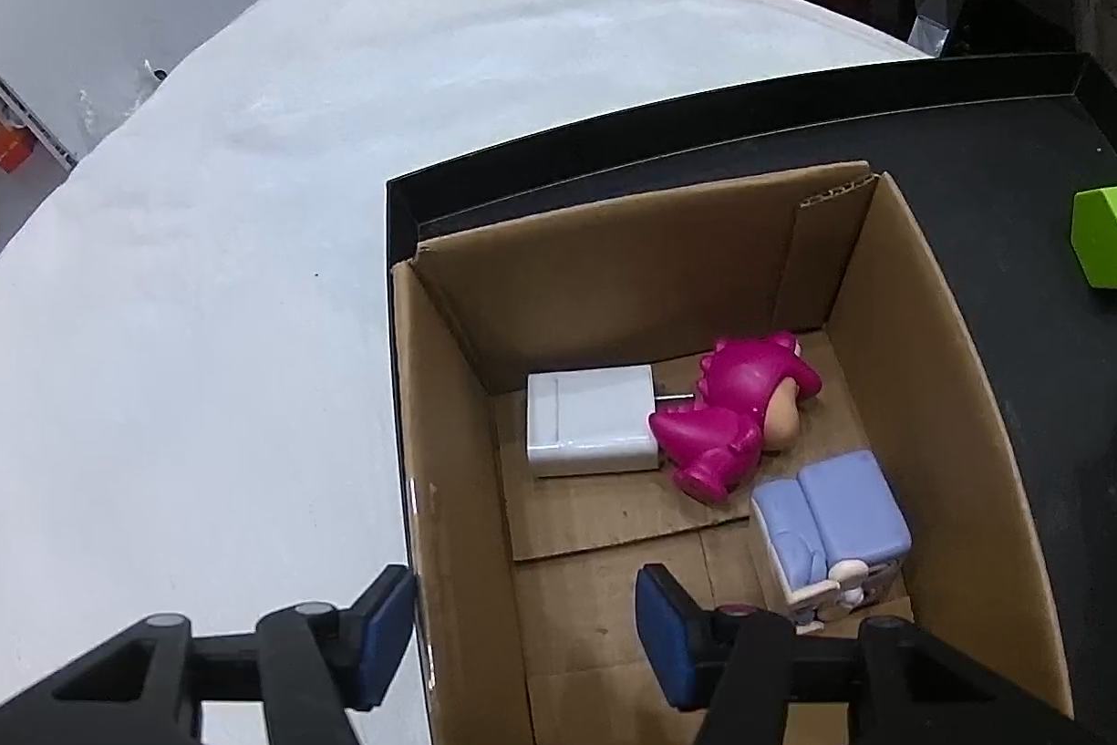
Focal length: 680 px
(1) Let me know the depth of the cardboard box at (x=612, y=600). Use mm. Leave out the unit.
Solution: 238
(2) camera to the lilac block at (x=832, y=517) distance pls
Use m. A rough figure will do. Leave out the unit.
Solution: 0.19
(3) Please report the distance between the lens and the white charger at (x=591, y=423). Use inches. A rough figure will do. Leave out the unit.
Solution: 9
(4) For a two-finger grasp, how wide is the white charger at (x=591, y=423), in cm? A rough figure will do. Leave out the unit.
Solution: 4
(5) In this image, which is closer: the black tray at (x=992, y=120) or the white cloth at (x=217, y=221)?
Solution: black tray
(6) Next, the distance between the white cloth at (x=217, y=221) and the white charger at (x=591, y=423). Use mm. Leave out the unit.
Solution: 301
